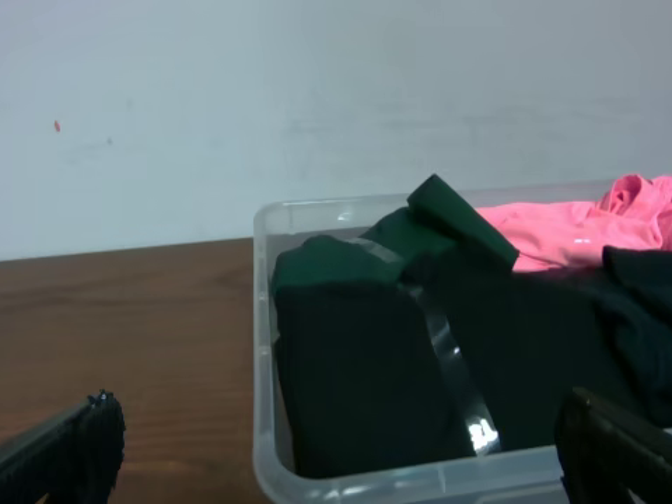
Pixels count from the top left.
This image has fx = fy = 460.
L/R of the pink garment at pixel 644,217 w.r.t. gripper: Right.
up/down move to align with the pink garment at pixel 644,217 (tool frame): Down by 2.7 inches.
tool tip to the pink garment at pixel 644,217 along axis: 11.3 inches.
